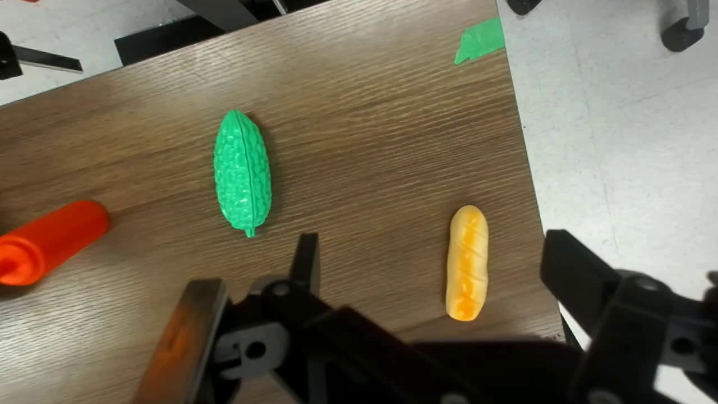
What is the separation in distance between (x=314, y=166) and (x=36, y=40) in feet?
3.447

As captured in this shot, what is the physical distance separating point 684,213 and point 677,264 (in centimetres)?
14.3

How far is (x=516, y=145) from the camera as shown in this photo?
0.348 metres

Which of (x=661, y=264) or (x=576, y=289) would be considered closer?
(x=576, y=289)

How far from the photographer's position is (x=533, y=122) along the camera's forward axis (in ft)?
3.392

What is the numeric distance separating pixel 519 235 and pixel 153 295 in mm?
331

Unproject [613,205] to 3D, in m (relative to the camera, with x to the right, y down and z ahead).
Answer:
(0.659, 0.003, 1.077)

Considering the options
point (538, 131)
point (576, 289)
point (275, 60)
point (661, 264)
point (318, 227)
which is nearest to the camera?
point (576, 289)

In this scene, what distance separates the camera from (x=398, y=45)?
1.075ft

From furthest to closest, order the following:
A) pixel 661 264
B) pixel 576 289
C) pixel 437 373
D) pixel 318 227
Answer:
pixel 661 264 > pixel 318 227 > pixel 576 289 > pixel 437 373

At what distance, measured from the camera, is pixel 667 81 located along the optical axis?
1.010 metres

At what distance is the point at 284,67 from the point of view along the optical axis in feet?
1.081

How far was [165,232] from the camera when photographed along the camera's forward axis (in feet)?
1.166

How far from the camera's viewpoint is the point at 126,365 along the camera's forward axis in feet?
1.253

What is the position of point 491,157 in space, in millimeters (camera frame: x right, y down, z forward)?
(110, -39, 350)

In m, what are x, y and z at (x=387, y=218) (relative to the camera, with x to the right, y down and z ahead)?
(0.023, 0.013, 0.360)

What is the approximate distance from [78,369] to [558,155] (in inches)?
41.52

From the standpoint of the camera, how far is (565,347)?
9.5 cm

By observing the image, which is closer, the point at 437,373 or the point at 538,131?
the point at 437,373

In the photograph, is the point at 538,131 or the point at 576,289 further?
the point at 538,131

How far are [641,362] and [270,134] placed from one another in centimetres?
30.4

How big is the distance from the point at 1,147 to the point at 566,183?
3.619 feet

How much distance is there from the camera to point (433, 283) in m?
0.375
